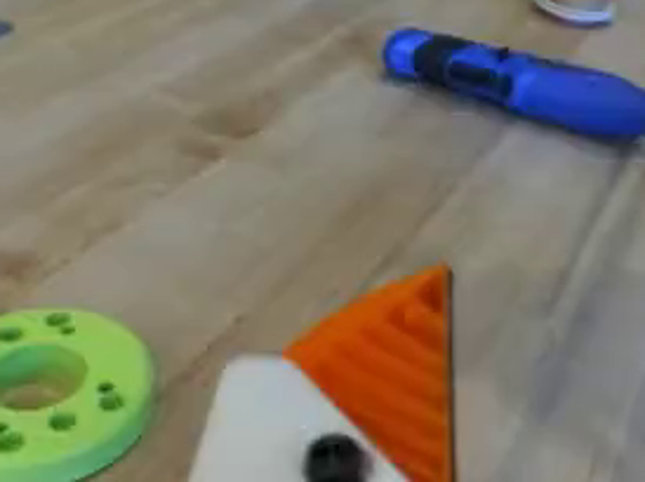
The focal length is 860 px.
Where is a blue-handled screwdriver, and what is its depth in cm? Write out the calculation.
Location: (521, 83)
Edge pixels: (517, 117), (536, 56)
Size in the image = sqrt((536 - 517)^2 + (117 - 56)^2) = 64 px
Real size ≈ 4.5 cm
Depth = focal length * real size / size in the image = 860 * 4.5 / 64 = 60.5 cm
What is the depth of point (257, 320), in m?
0.416
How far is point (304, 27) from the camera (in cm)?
71.8
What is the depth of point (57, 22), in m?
0.655
